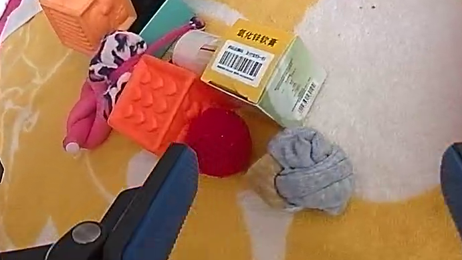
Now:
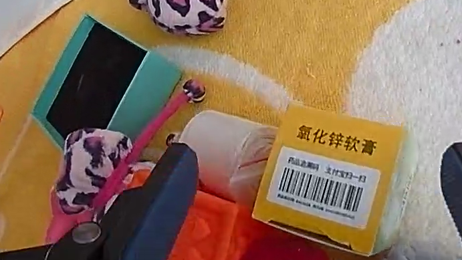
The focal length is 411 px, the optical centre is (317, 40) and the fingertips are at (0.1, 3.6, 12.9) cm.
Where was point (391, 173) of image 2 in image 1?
[281, 58]
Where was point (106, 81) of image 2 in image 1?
[141, 10]
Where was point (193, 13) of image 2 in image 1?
out of view
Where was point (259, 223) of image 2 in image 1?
[203, 85]
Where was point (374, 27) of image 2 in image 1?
out of view
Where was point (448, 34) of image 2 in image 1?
[367, 2]
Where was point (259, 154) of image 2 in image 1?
[217, 50]
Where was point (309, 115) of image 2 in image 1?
[247, 25]
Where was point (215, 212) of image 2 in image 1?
[180, 78]
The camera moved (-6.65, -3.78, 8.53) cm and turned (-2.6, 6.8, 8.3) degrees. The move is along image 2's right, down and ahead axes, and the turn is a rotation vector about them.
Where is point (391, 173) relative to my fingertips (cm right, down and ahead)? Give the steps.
Same point in image 1: (281, 58)
Lens distortion: small
Corrected for the turn = (281, 58) rotated by (2.6, -6.8, -8.3) degrees = (233, 48)
Disparity in x = 233 - 391 = -158 px
Pixels from centre = 233 - 317 = -84 px
Depth = (focal length * move right - pixels from centre * move ahead) / disparity = (411 * (-6.65) - (-84) * 8.53) / (-158) = (-2733.15 - (-716.52)) / (-158) = -2016.63 / (-158) = 12.8 cm
Right of the camera ≈ 2.4 cm
Down from the camera ≈ 4.3 cm
From the fingertips = (right, down, depth) - fingertips = (2.4, 4.3, 12.8) - (0.1, 3.6, 12.9) = (2.3, 0.7, -0.1) cm
Between the fingers? maybe
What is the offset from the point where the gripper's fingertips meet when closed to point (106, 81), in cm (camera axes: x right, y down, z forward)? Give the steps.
Same point in image 1: (141, 10)
Lens distortion: noticeable, but triangulation still works here
Corrected for the turn = (141, 10) rotated by (2.6, -6.8, -8.3) degrees = (75, 20)
Disparity in y = 20 - 81 = -61 px
Pixels from centre = 20 - 40 = -20 px
Depth = (focal length * move down - pixels from centre * move ahead) / disparity = (411 * (-3.78) - (-20) * 8.53) / (-61) = (-1553.58 - (-170.6)) / (-61) = -1382.98 / (-61) = 22.7 cm
Right of the camera ≈ -13.0 cm
Down from the camera ≈ 2.5 cm
From the fingertips = (right, down, depth) - fingertips = (-13.0, 2.5, 22.7) - (0.1, 3.6, 12.9) = (-13.1, -1.1, 9.8) cm
Between the fingers? no
